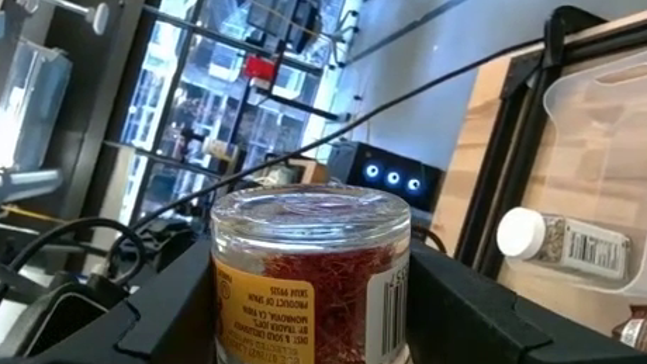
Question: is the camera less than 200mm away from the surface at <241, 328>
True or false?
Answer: True.

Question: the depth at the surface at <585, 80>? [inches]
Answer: About 20.4in.

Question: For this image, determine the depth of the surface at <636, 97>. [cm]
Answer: About 45.7cm.

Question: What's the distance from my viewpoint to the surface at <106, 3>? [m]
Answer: About 3.760m.

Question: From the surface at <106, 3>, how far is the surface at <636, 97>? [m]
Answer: About 4.211m.

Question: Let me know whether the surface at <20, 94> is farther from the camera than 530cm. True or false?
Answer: False.

